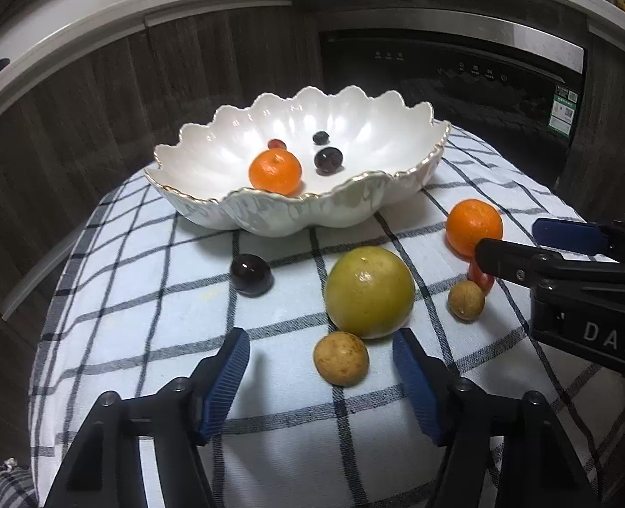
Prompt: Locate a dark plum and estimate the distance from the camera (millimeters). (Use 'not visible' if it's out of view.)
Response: (328, 159), 247 mm

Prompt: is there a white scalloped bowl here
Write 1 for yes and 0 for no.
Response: 1

